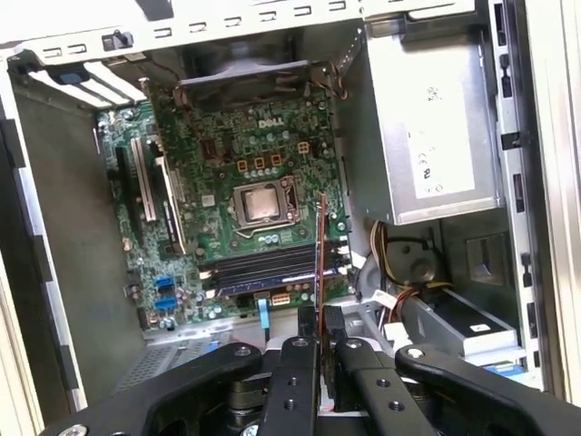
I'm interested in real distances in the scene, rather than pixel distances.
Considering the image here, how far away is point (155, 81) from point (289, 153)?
14.7cm

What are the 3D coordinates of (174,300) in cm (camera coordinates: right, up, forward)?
(-12.7, -8.6, 39.2)

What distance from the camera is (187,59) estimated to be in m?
0.244

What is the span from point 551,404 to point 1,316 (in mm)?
288

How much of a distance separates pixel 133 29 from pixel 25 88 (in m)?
0.124

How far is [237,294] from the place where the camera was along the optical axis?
39.4 cm

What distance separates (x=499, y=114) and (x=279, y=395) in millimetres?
240

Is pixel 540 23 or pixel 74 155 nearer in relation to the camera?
pixel 540 23

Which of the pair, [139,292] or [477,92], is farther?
[139,292]

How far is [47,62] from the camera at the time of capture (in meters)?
0.220

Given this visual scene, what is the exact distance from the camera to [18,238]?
0.759ft

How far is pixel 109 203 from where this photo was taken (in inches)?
14.90

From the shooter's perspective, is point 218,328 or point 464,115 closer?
point 464,115

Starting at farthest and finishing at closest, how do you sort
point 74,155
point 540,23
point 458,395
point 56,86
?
point 74,155 > point 56,86 > point 540,23 > point 458,395

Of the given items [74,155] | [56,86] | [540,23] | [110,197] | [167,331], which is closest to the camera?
[540,23]

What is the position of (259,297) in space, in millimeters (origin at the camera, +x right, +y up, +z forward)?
(-35, -83, 392)

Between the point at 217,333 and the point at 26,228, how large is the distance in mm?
237

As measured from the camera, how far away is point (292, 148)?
0.387 m

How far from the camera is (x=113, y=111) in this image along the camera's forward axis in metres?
0.376

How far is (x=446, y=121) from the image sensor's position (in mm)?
248

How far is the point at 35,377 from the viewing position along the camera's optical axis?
0.779ft

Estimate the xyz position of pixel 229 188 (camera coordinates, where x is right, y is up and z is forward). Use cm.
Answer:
(-6.7, 3.6, 38.9)

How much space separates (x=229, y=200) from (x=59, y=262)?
168mm
